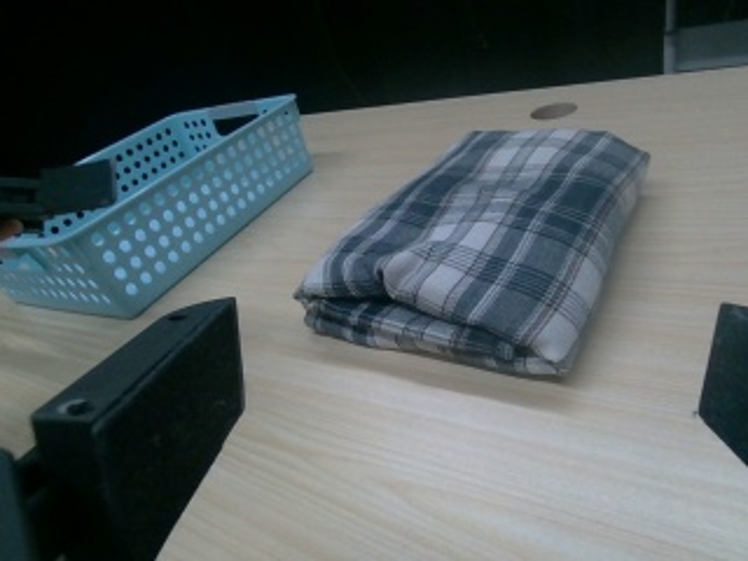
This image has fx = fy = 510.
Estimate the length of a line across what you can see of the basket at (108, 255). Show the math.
Physical size ≈ 32.6 cm
Opposite edges: (28, 305), (282, 96)
Size in the image = √((282 - 28)² + (305 - 96)²) = 329 px
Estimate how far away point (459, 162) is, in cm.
36.6
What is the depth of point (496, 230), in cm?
28.0
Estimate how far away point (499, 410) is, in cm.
24.2
